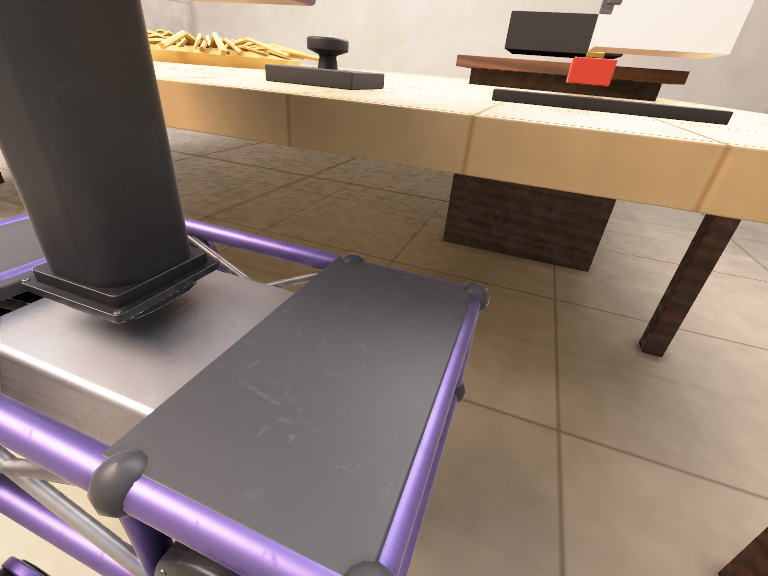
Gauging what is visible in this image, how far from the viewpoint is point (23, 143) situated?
270 millimetres

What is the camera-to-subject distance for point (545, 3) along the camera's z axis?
3.190 metres

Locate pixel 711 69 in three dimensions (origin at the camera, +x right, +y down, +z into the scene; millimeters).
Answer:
(2605, -1738, 3010)

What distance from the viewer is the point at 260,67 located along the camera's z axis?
1160 mm

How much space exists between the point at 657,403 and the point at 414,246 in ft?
3.775

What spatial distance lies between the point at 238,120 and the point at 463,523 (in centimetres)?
79.7

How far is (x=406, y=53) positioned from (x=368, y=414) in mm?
4232

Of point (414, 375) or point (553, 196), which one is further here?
point (553, 196)

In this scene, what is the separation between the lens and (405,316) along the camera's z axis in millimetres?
359

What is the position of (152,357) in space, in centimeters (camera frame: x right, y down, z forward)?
(-20.3, 6.1, 33.1)

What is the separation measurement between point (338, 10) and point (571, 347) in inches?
159.11

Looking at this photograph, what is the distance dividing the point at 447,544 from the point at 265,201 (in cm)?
205.3

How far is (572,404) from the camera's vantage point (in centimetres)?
103.4

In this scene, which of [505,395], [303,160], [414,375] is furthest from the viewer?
[303,160]

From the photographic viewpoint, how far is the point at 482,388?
1061mm

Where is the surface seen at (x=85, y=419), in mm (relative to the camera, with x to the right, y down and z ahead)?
(-254, 112, 323)

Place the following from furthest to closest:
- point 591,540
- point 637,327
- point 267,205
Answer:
point 267,205 → point 637,327 → point 591,540

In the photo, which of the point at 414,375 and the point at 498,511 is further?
the point at 498,511

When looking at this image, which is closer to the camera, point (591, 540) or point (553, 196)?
point (591, 540)

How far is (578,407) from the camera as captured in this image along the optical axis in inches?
40.40

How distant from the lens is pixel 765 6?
9.055ft

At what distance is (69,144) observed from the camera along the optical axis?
266mm

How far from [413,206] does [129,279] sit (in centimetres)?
219.6
